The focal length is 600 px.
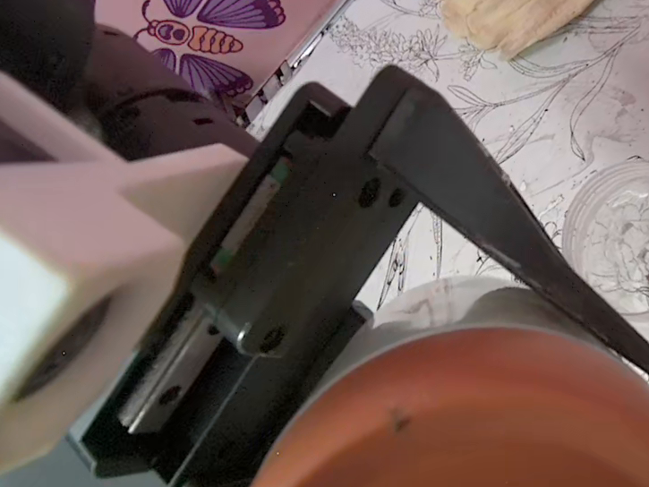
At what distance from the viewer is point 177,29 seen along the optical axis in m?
0.653

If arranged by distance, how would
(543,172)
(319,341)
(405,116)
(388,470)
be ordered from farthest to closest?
(543,172)
(319,341)
(405,116)
(388,470)

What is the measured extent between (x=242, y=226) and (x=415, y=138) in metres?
0.045

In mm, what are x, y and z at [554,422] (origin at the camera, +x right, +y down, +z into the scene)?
(28, 21, 71)

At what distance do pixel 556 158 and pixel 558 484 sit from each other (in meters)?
0.354

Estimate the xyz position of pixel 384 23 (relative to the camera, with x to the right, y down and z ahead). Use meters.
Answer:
(0.056, -0.184, 0.543)

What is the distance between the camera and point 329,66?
0.583 meters

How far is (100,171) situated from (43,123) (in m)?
0.013

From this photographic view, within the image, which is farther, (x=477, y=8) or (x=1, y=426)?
(x=477, y=8)

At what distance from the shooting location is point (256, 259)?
0.477ft

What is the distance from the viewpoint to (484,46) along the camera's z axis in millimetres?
446

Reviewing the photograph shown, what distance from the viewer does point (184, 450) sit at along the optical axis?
16.8cm

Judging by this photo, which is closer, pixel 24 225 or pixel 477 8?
pixel 24 225

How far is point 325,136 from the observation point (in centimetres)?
14.6

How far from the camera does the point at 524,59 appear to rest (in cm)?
42.6

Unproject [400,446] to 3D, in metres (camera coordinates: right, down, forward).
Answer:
(0.010, 0.023, 0.075)

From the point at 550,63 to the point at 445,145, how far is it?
326mm

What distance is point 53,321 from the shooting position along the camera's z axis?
0.253ft

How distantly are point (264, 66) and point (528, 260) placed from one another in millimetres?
623

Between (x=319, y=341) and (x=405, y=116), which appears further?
(x=319, y=341)

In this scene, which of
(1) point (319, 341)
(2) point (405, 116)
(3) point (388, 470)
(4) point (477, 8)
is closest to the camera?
(3) point (388, 470)

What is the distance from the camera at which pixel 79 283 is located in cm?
7.7
